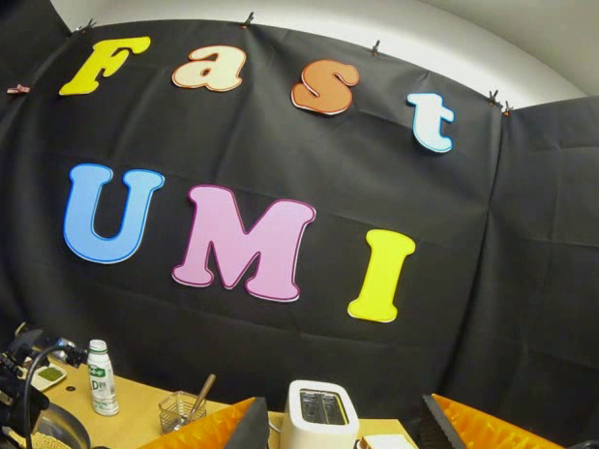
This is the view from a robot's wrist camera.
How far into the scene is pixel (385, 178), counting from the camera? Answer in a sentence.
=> The distance from the camera to pixel (385, 178) is 0.960 m.
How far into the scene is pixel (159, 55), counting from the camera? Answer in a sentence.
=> The distance from the camera to pixel (159, 55) is 0.896 m.
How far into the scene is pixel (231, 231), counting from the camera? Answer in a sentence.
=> The distance from the camera to pixel (231, 231) is 0.871 m.
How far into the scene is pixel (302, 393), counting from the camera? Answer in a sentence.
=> The distance from the camera to pixel (302, 393) is 0.537 m.
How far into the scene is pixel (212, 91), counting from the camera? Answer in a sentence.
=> The distance from the camera to pixel (212, 91) is 0.916 m.
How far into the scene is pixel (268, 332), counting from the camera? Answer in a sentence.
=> The distance from the camera to pixel (268, 332) is 0.853 m.
